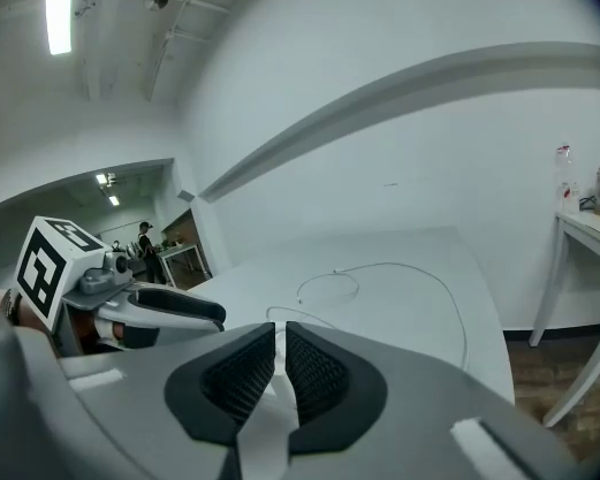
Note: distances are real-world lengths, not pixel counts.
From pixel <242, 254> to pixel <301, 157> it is 149 cm.
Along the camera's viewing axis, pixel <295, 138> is 117 cm out.
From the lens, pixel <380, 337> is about 28 cm away.
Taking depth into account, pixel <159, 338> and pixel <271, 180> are 151 cm apart.
